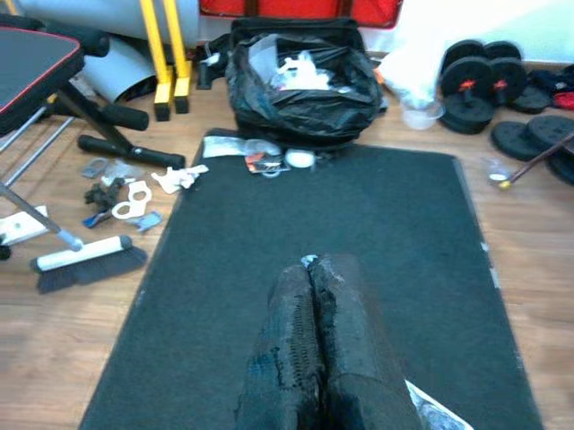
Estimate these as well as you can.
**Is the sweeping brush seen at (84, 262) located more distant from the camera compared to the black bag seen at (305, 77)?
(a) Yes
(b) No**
b

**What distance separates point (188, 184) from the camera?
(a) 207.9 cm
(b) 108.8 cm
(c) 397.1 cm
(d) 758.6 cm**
b

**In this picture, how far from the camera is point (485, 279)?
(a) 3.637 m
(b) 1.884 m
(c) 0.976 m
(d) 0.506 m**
c

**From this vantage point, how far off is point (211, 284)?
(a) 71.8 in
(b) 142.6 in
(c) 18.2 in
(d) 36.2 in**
d

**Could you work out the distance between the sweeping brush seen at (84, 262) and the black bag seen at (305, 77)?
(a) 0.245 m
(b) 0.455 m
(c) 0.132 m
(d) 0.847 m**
d

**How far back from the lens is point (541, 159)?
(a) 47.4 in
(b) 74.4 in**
a

